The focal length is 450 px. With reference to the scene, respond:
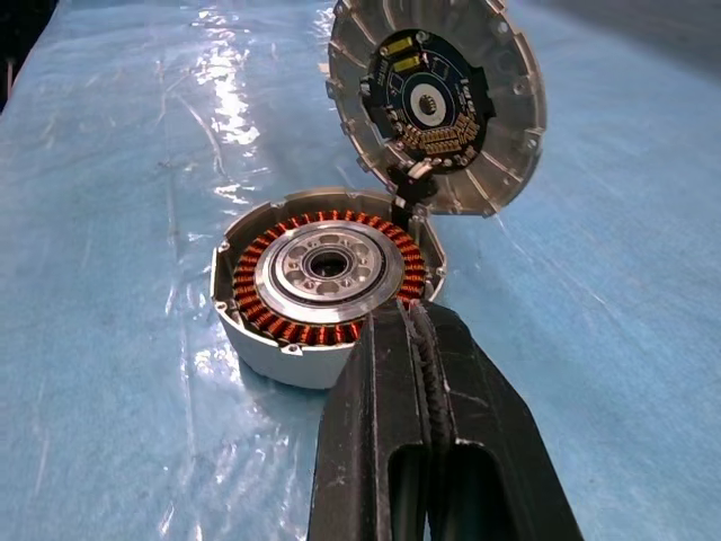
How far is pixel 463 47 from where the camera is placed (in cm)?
13.6

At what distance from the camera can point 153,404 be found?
6.83 inches

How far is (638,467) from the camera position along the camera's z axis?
0.14m

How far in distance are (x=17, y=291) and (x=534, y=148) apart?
0.25 meters

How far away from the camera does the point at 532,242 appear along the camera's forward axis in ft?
0.73

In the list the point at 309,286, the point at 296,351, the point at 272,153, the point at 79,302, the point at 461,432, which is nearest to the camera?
the point at 461,432

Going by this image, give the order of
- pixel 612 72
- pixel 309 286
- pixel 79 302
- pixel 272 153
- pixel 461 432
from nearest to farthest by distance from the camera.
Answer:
pixel 461 432
pixel 309 286
pixel 79 302
pixel 272 153
pixel 612 72

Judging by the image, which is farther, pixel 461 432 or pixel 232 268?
pixel 232 268

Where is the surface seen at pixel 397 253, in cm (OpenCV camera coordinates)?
(1.7, -0.8, 18.0)

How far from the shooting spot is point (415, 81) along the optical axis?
15.8 centimetres

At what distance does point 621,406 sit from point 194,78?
41.8 cm

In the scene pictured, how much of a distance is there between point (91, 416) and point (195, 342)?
0.05 m

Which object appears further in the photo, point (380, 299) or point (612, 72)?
point (612, 72)

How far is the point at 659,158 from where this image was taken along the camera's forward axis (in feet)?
0.89

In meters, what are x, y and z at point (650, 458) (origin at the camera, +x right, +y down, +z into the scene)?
(0.098, 0.061, 0.147)

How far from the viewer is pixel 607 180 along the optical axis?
0.26m

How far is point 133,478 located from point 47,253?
6.11 inches

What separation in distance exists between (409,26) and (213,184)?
0.568 feet

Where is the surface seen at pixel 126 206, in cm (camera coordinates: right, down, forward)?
(-14.0, -4.1, 27.0)

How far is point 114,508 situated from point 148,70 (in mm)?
415

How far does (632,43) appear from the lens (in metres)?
0.41

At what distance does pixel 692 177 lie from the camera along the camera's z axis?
10.09 inches
